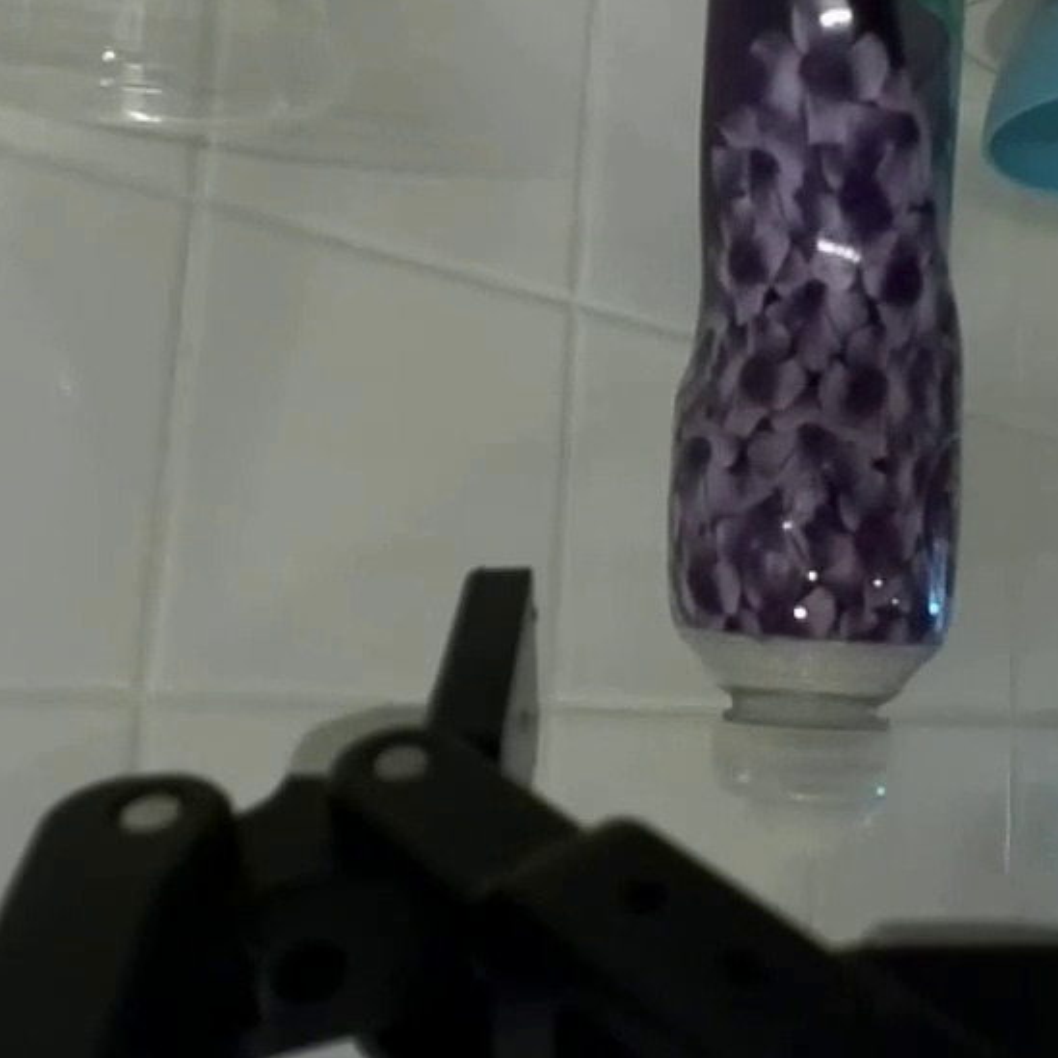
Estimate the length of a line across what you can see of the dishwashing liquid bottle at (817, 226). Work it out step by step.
Physical size ≈ 3.9 cm
Edges: (701, 222), (947, 232)
Apparent size = √((947 − 701)² + (232 − 222)²) = 246 px
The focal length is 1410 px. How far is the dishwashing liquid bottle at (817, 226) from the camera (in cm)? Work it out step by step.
Distance = focal length × physical size / apparent size = 1410 × 3.9 / 246 = 22.4 cm
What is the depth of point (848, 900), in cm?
45.8
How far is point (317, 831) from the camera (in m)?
0.113
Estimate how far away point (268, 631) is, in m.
0.323
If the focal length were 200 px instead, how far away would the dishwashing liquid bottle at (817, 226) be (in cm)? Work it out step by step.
Distance = focal length × physical size / apparent size = 200 × 3.9 / 246 = 3.2 cm
